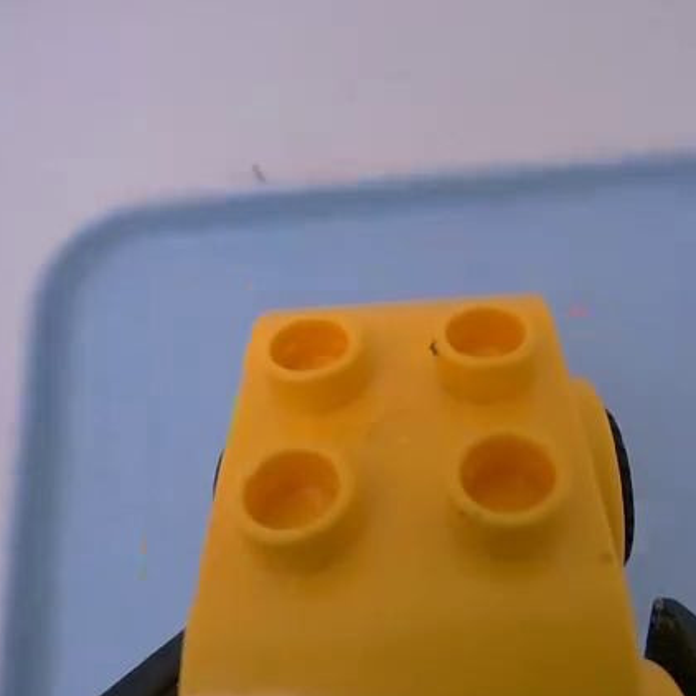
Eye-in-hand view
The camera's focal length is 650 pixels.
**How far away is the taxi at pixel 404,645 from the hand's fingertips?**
4.7 centimeters

